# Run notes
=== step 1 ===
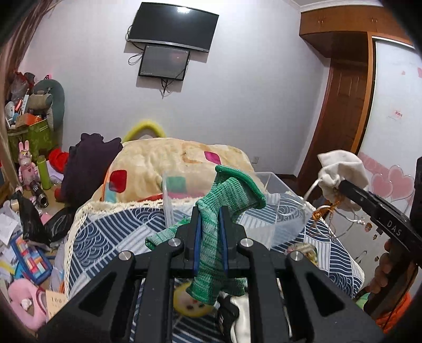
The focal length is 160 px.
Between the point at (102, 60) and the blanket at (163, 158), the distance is one hundred twenty centimetres.
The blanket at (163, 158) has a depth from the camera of sixty-seven centimetres.
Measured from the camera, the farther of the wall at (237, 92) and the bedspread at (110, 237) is the wall.
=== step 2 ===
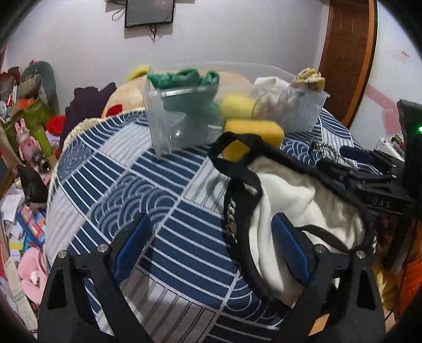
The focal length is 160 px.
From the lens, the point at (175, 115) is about fifteen centimetres away.
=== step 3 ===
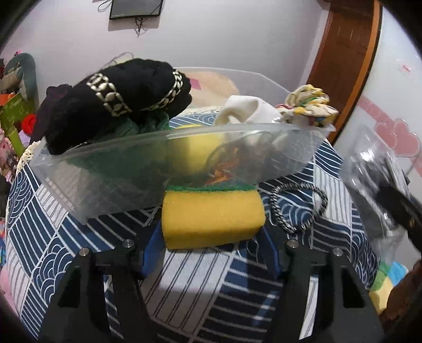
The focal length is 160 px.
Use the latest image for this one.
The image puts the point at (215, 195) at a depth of ten centimetres.
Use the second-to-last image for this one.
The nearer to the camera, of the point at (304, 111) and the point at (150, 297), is the point at (150, 297).
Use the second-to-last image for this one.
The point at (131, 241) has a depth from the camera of eight centimetres.
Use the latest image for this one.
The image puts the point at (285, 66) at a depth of one hundred forty-nine centimetres.
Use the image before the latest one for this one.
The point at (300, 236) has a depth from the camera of eight centimetres.
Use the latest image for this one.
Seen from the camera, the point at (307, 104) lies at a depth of eleven centimetres.
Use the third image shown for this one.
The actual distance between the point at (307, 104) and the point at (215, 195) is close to eleven centimetres.
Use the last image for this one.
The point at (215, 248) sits eleven centimetres from the camera.
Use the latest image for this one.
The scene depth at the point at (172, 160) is nine centimetres.
